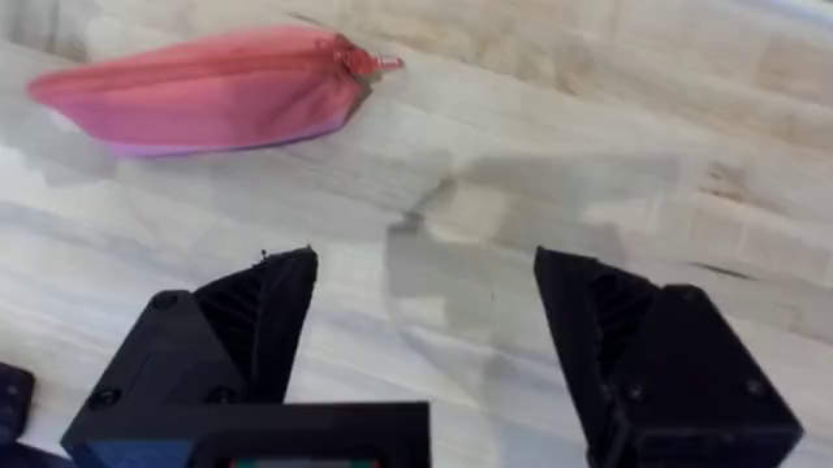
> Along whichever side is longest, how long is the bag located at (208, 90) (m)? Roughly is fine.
0.25 metres.
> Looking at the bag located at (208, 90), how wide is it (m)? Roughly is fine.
0.08 metres.
